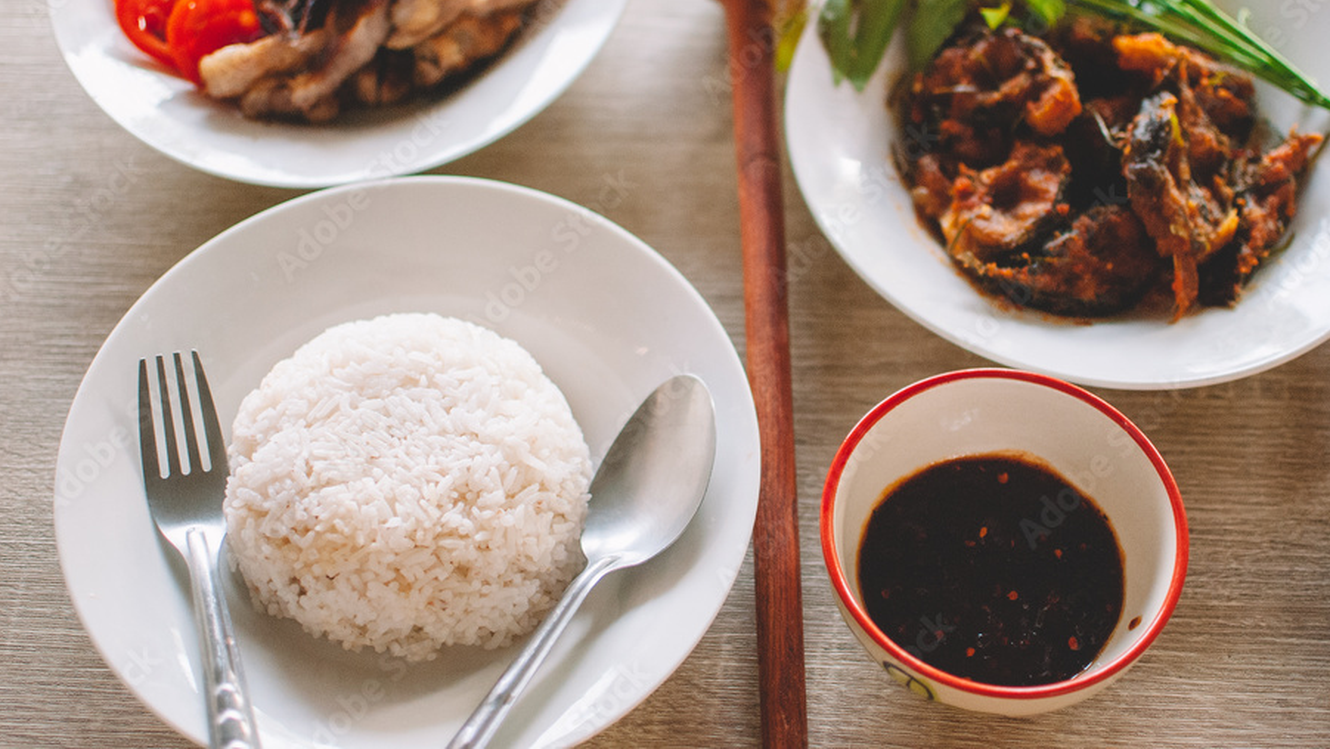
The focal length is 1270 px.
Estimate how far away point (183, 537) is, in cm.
37.0
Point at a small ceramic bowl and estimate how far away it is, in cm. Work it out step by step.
Position in the image: (1032, 436)
Endpoints: (837, 454), (1186, 569)
Span in pixels = √((1186 − 837)² + (569 − 454)²) = 367 px
Real span ≈ 10.5 cm
Distance from the camera = focal length × real span / span in pixels = 1270 × 10.5 / 367 = 36.3 cm
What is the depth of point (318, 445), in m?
0.373
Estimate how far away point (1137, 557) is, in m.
0.358
